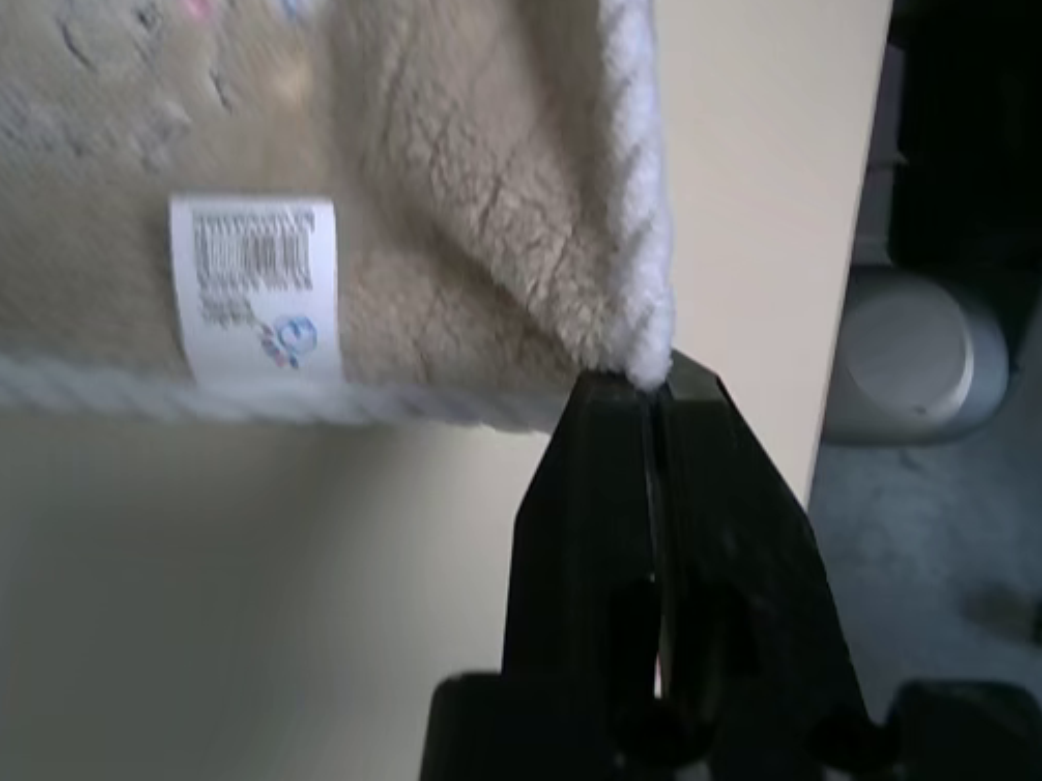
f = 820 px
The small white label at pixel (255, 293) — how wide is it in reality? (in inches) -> 1.2 inches
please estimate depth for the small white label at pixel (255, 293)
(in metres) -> 0.155 metres
